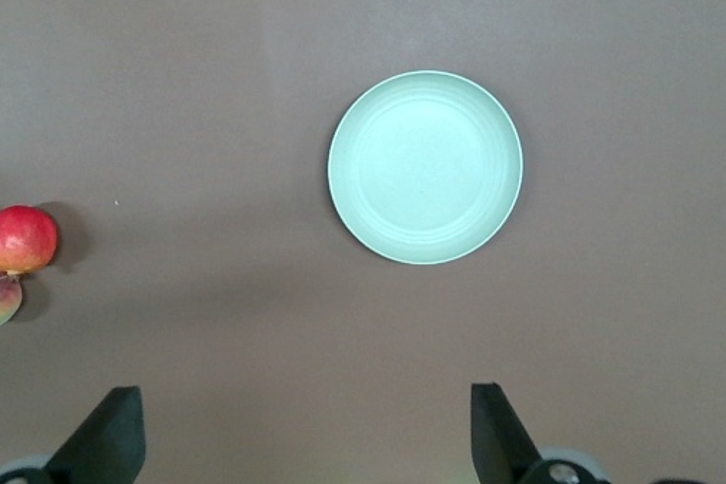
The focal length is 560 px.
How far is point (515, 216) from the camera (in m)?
0.68
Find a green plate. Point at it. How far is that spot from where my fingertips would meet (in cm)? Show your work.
Where the fingertips would meet: at (307, 394), depth ≈ 16.4 cm
Green plate: at (424, 160), depth ≈ 66.3 cm
Forward = object depth − fingertip depth = 66.3 − 16.4 = 49.9 cm
Right of the fingertips ≈ 10.6 cm
Down from the fingertips ≈ -9.7 cm
Total distance = √(forward² + right² + down²) = √(49.9² + 10.6² + (-9.7)²) = 51.9 cm
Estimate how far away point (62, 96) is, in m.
0.66
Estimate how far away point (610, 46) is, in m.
0.65
